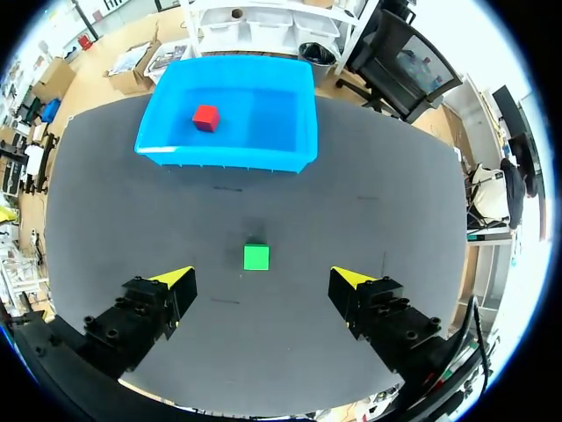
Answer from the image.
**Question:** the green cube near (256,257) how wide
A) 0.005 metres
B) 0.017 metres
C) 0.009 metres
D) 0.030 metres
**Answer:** D)

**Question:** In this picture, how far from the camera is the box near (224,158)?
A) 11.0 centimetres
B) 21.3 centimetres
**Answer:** B)

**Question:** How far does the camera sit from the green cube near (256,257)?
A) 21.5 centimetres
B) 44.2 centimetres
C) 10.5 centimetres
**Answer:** A)

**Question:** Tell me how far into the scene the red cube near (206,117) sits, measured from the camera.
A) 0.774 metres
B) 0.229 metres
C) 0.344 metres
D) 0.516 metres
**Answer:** B)

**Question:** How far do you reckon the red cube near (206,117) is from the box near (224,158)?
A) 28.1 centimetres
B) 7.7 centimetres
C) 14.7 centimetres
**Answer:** B)

